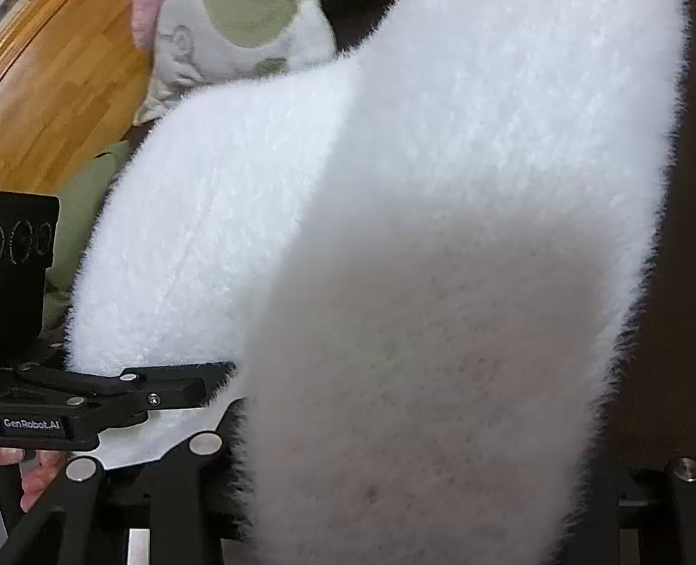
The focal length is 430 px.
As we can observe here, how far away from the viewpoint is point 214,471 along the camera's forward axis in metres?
0.080

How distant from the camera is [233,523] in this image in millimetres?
72

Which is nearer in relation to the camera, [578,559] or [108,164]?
[578,559]

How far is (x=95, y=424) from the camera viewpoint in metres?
0.129

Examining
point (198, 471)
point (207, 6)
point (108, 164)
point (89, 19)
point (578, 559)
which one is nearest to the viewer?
point (578, 559)

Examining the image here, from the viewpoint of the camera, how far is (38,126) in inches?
32.38

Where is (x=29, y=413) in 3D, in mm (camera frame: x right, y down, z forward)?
(-114, 49, 118)

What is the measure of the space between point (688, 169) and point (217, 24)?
665 mm

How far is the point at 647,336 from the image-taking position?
0.164m

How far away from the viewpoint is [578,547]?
0.052 metres

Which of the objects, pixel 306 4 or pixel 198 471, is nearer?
pixel 198 471

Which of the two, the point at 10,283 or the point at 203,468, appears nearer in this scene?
the point at 203,468

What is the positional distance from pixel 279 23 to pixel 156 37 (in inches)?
16.76

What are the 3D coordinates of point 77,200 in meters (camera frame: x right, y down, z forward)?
(-0.441, -0.121, 0.593)

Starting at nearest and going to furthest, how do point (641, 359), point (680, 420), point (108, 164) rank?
point (680, 420)
point (641, 359)
point (108, 164)

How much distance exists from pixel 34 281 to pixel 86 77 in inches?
38.88

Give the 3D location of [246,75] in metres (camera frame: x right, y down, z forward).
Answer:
(-0.160, -0.311, 0.594)

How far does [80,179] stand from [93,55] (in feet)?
1.632

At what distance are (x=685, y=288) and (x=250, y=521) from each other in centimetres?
20.6

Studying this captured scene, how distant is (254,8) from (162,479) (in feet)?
2.078

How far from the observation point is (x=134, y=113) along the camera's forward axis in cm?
97.5

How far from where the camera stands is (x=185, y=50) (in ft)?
2.216

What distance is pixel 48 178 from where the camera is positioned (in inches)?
34.52
